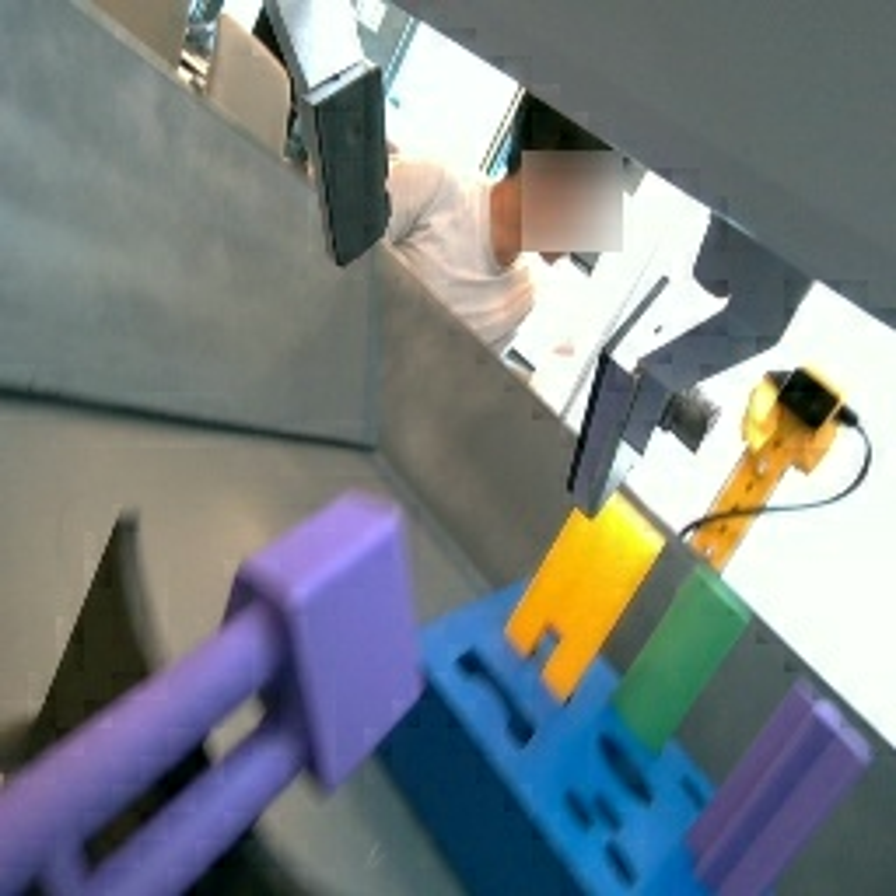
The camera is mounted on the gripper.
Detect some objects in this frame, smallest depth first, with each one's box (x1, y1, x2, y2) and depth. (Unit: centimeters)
1. purple plastic block: [228, 494, 424, 791]; 15.1 cm
2. blue block with slots: [382, 584, 710, 896]; 26.1 cm
3. purple plastic block: [718, 704, 872, 896]; 28.6 cm
4. purple plastic block: [696, 707, 833, 889]; 29.0 cm
5. purple plastic block: [686, 679, 816, 861]; 31.6 cm
6. yellow plastic block: [504, 494, 665, 700]; 35.2 cm
7. green plastic block: [612, 567, 752, 752]; 37.7 cm

